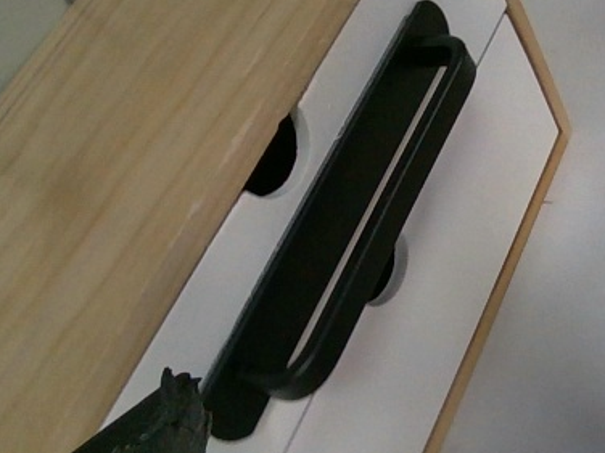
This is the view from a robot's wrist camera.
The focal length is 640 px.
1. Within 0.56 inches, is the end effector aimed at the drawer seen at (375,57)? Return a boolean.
false
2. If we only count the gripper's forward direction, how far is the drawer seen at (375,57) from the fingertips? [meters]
approx. 0.196 meters
